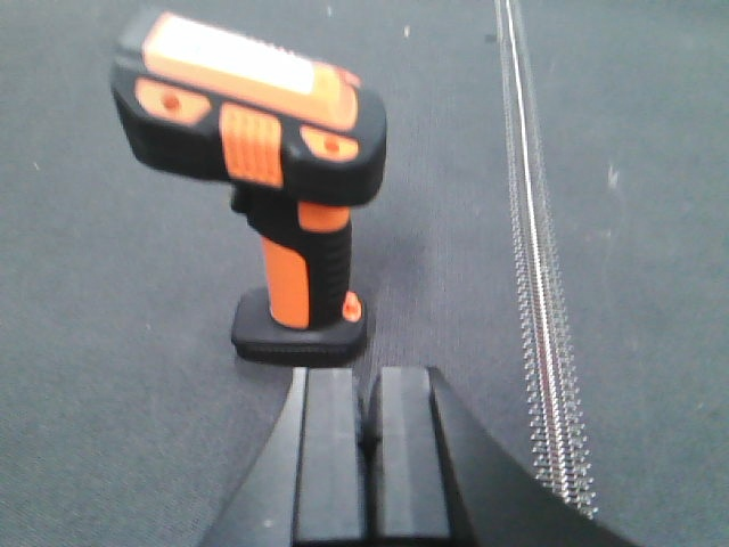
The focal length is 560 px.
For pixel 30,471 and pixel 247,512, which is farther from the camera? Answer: pixel 30,471
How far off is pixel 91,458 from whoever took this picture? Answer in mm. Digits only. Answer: 288
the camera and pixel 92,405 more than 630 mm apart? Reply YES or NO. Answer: NO
